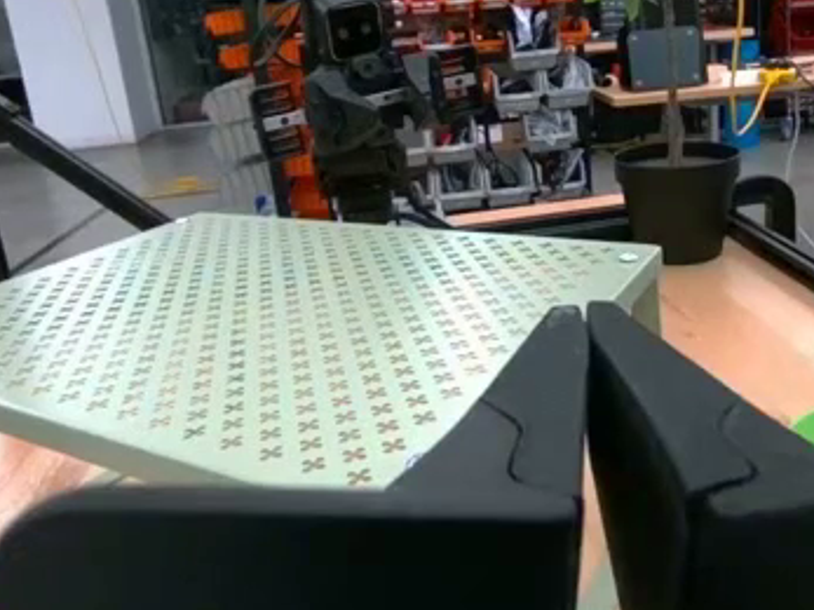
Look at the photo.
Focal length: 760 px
> How much is the width of the black pot at <676, 198>?
About 10 centimetres
> Looking at this photo, what's the depth of the black pot at <676, 198>?
About 68 centimetres
